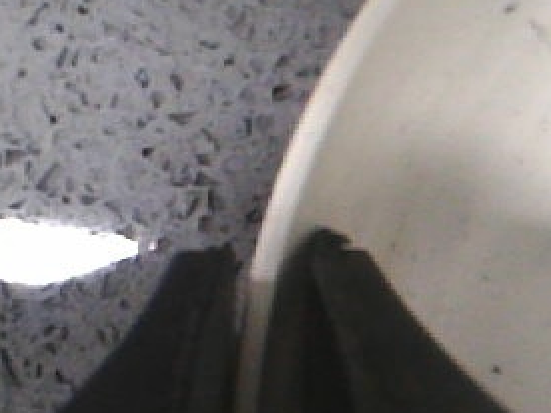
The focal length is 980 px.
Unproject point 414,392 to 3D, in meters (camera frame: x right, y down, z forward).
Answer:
(0.012, 0.016, 0.087)

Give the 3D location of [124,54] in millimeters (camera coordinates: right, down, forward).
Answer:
(-22, -22, 139)

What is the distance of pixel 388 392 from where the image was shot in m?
0.087

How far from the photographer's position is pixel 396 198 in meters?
0.137

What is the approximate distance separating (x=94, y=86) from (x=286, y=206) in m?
0.035

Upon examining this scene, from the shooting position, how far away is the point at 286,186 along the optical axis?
0.126m

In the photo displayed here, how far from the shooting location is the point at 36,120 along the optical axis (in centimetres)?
14.1

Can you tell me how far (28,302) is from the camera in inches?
5.66

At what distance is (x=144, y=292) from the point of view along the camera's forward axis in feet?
0.467

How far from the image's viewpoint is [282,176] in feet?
0.416

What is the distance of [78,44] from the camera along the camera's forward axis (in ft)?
0.456

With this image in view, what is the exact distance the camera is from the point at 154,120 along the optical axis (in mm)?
140

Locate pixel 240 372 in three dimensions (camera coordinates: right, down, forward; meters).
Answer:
(-0.004, 0.020, 0.121)
